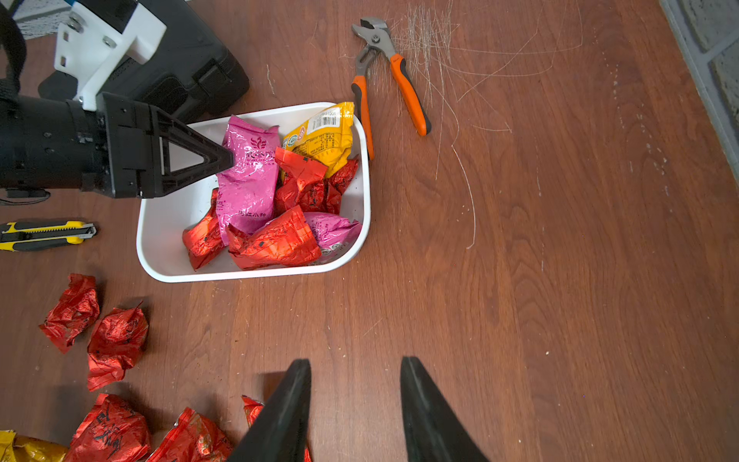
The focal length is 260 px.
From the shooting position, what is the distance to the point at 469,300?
265 millimetres

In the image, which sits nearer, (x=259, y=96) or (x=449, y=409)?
(x=449, y=409)

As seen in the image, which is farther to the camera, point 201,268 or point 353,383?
point 201,268

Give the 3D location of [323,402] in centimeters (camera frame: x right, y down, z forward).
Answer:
(-3.5, 16.6, 26.4)

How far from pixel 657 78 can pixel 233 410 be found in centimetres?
57.7

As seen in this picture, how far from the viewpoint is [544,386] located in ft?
0.784

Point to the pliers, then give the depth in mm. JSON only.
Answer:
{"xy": [400, 80], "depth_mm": 319}

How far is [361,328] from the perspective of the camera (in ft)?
0.899

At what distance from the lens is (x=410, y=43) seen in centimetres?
35.0

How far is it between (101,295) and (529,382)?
19.73 inches

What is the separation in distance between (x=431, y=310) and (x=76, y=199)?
50.7cm

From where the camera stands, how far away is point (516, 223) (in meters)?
0.275

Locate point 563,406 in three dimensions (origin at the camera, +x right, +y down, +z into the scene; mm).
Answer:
(187, 151, 234)

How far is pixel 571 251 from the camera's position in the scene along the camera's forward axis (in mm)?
262

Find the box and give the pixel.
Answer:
(255, 273)

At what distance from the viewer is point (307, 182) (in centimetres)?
24.1

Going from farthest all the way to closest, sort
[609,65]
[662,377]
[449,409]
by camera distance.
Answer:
1. [609,65]
2. [662,377]
3. [449,409]

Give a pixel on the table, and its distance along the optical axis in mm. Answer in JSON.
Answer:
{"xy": [519, 240], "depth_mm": 271}

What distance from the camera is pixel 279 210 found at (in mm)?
274

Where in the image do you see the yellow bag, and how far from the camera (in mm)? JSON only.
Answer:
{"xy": [320, 140], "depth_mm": 248}

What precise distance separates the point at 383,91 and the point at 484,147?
14.4 centimetres
